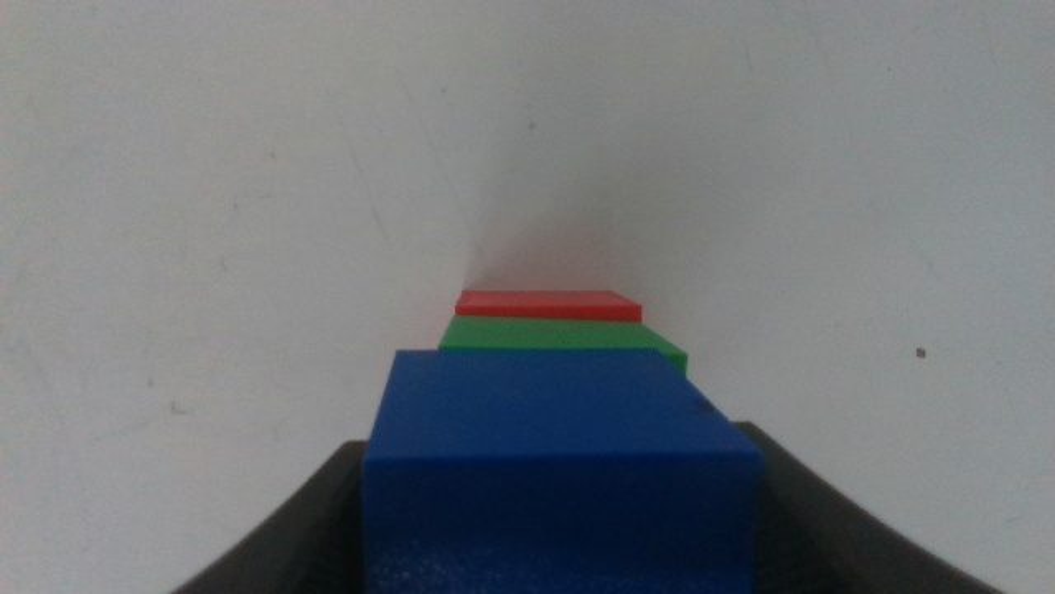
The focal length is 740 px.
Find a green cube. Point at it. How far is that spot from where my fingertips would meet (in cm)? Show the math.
Where the fingertips would meet: pixel (559, 480), depth: about 11.9 cm
Green cube: pixel (473, 332), depth: about 20.1 cm
Forward = object depth - fingertip depth = 20.1 - 11.9 = 8.2 cm
Right of the fingertips: about -2.0 cm
Down from the fingertips: about -2.0 cm
Straight-line distance = sqrt(forward^2 + right^2 + down^2) = sqrt(8.2^2 + (-2.0)^2 + (-2.0)^2) = 8.7 cm
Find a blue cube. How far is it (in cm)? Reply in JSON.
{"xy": [562, 471], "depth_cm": 10.5}
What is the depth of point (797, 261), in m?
0.246
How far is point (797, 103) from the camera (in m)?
0.241
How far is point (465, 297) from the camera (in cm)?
23.4
